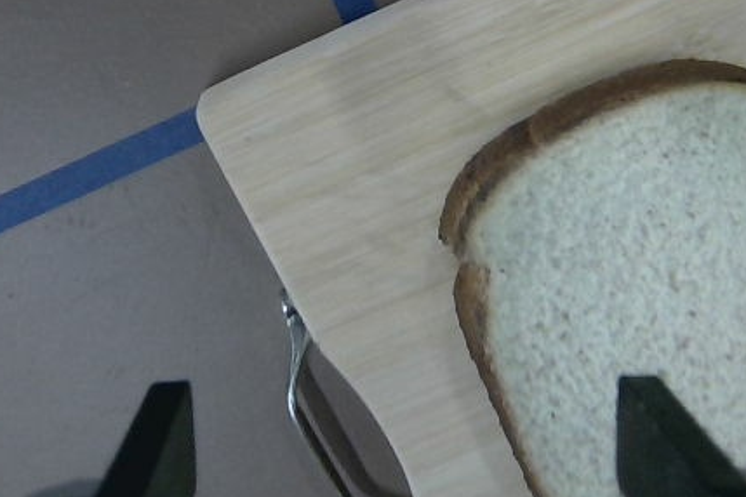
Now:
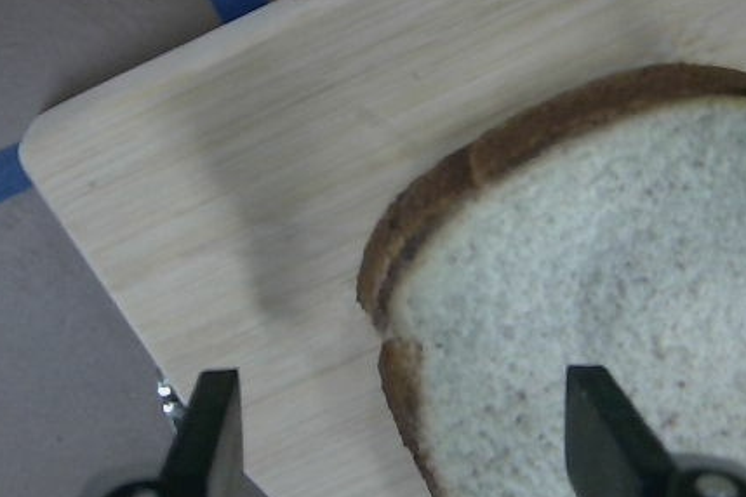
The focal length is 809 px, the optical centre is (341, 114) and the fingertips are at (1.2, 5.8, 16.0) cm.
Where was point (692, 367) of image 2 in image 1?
[701, 299]
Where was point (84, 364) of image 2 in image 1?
[222, 287]
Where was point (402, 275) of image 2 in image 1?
[476, 213]
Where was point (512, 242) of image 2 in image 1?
[560, 191]
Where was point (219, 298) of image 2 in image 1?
[335, 231]
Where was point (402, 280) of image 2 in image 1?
[476, 217]
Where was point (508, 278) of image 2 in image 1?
[557, 220]
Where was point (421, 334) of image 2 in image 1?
[490, 261]
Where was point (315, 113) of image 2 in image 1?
[414, 91]
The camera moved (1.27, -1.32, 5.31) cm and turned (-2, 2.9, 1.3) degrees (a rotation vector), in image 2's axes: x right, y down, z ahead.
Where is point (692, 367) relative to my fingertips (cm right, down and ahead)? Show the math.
Match in image 1: (701, 299)
Lens distortion: small
With the camera's turn undone = (701, 299) rotated by (2, -2.9, -1.3) degrees = (654, 258)
Shift in y = 258 - 367 = -109 px
Pixels from centre = 258 - 114 = 144 px
Depth = (focal length * move down - pixels from centre * move ahead) / shift = (809 * (-1.32) - 144 * 5.31) / (-109) = (-1067.88 - 764.64) / (-109) = -1832.52 / (-109) = 16.8 cm
Right of the camera = (x - centre x) * depth / focal length = (692 - 341) * 16.8 / 809 = 7.3 cm
Down from the camera = (y - centre y) * depth / focal length = (367 - 114) * 16.8 / 809 = 5.3 cm
From the fingertips = (right, down, depth) - fingertips = (7.3, 5.3, 16.8) - (1.2, 5.8, 16.0) = (6.1, -0.5, 0.8) cm
Between the fingers? no
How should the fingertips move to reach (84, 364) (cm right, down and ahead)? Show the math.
Match in image 1: (222, 287)
Lens distortion: small
With the camera's turn undone = (222, 287) rotated by (2, -2.9, -1.3) degrees = (184, 262)
Shift in y = 262 - 364 = -102 px
Pixels from centre = 262 - 114 = 148 px
Depth = (focal length * move down - pixels from centre * move ahead) / shift = (809 * (-1.32) - 148 * 5.31) / (-102) = (-1067.88 - 785.88) / (-102) = -1853.76 / (-102) = 18.2 cm
Right of the camera = (x - centre x) * depth / focal length = (84 - 341) * 18.2 / 809 = -5.8 cm
Down from the camera = (y - centre y) * depth / focal length = (364 - 114) * 18.2 / 809 = 5.6 cm
From the fingertips = (right, down, depth) - fingertips = (-5.8, 5.6, 18.2) - (1.2, 5.8, 16.0) = (-7.0, -0.2, 2.2) cm
Between the fingers? no
